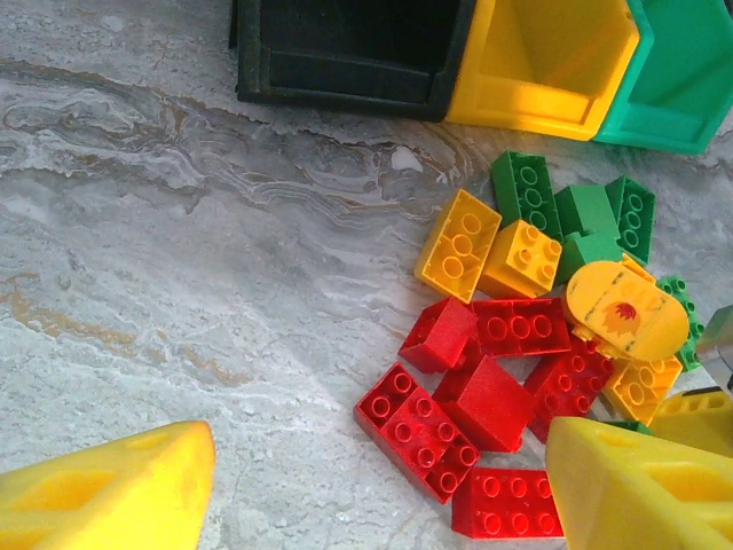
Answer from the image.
As pictured, are the gripper fingers to the right or the left of the green brick seen at column 584, row 206? -> Left
Toward the green brick seen at column 584, row 206, how far does the orange lego seen at column 520, row 268 need to go in each camera direction: left/right, up/down, forward/back? Roughly is fine. -> 6 centimeters to the right, 4 centimeters up and 4 centimeters forward
Quick check: is the green lego seen at column 522, row 186 more than 40 centimeters away from the fingertips on the gripper, as the crow flies? True or false? -> False
